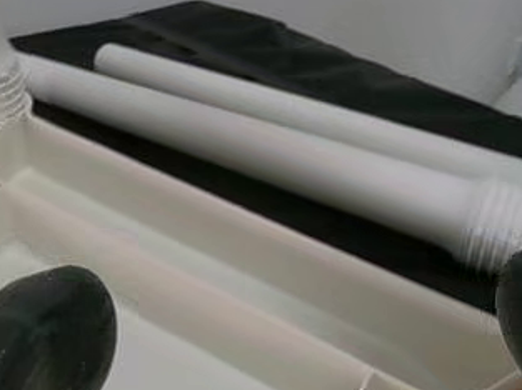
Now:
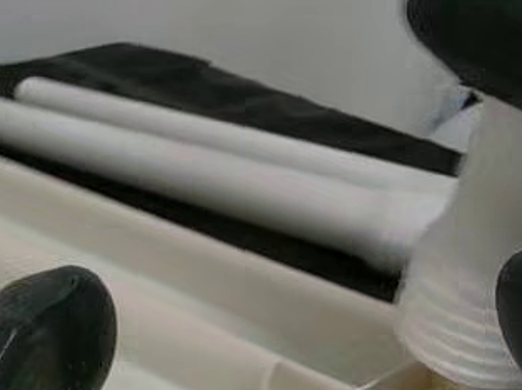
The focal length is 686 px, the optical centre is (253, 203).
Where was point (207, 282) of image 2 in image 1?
[296, 278]
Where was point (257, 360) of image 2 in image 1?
[350, 370]
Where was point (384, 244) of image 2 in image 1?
[477, 240]
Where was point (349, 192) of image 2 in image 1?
[440, 182]
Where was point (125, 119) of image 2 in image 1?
[206, 92]
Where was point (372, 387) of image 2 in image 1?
out of view
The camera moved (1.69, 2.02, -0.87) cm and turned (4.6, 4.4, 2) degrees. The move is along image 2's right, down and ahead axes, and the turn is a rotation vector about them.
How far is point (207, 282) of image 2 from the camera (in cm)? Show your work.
Same point in image 1: (296, 278)
Lens distortion: small
Corrected for the turn = (296, 278) rotated by (-4.6, -4.4, -2) degrees = (247, 334)
Shift in y = 334 − 282 = 52 px
Pixels from centre = 334 − 203 = 131 px
Depth = (focal length × move down − pixels from centre × move ahead) ÷ shift = (686 × 2.02 − 131 × (-0.87)) ÷ 52 = (1385.72 − (-113.97)) ÷ 52 = 1499.69 ÷ 52 = 28.8 cm
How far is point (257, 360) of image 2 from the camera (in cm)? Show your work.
Same point in image 1: (350, 370)
Lens distortion: small
Corrected for the turn = (350, 370) rotated by (-4.6, -4.4, -2) degrees = (305, 425)
Shift in y = 425 − 360 = 65 px
Pixels from centre = 425 − 203 = 222 px
Depth = (focal length × move down − pixels from centre × move ahead) ÷ shift = (686 × 2.02 − 222 × (-0.87)) ÷ 65 = (1385.72 − (-193.14)) ÷ 65 = 1578.86 ÷ 65 = 24.3 cm
